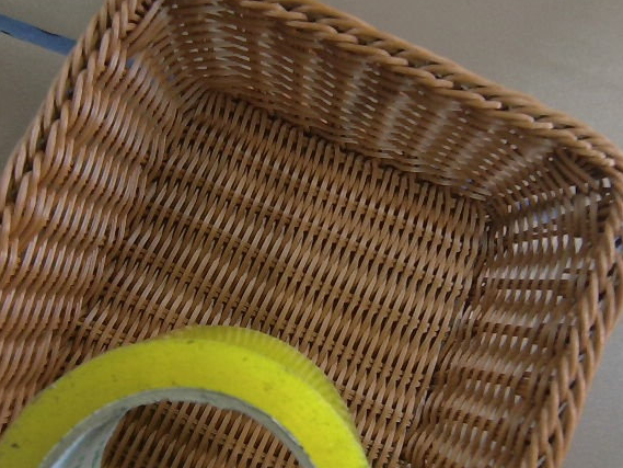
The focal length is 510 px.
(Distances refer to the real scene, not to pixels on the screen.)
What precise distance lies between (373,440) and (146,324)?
0.12 m

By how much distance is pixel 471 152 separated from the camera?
0.24 m

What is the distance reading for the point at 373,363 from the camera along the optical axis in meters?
0.25

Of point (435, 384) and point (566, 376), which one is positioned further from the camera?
point (435, 384)

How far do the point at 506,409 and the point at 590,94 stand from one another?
194mm

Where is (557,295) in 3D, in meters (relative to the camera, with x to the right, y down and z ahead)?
(0.107, 0.027, 0.222)

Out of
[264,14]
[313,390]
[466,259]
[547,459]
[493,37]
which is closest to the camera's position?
[313,390]

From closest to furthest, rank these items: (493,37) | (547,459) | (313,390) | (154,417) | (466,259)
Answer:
(313,390) < (547,459) < (154,417) < (466,259) < (493,37)

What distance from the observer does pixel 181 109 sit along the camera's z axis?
0.26 meters

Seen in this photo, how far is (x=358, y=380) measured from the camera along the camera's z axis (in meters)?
0.25

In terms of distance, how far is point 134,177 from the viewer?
0.25 meters

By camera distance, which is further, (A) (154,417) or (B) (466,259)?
(B) (466,259)

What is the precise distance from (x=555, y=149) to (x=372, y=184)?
0.285 feet

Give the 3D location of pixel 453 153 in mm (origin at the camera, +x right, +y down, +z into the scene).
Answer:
(69, -39, 247)

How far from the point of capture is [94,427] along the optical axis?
13.5cm

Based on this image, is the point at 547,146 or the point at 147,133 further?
the point at 147,133

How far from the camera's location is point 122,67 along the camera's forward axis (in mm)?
216

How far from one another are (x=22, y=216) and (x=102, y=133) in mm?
47

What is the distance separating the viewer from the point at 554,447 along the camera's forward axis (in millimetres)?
195

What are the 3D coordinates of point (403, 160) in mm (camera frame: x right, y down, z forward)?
(47, -37, 259)

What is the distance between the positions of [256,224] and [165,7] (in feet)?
0.35

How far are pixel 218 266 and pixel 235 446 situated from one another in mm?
86

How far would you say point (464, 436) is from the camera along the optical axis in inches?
8.71
